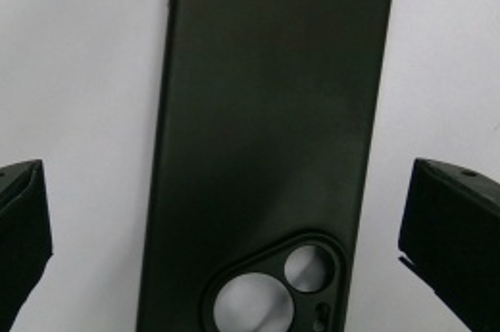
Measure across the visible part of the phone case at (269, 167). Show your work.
Physical size ~ 7.6 cm
Opposite edges: (155, 154), (363, 179)
Size in pixels = sqrt((363 - 155)**2 + (179 - 154)**2) = 209 px
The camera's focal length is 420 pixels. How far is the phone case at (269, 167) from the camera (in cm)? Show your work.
Distance from the camera = focal length * physical size / size in pixels = 420 * 7.6 / 209 = 15.3 cm
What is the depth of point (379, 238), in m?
0.162
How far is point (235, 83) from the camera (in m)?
0.147
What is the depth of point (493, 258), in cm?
6.3
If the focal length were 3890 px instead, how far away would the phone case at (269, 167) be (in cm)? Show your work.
Distance from the camera = focal length * physical size / size in pixels = 3890 * 7.6 / 209 = 141.5 cm
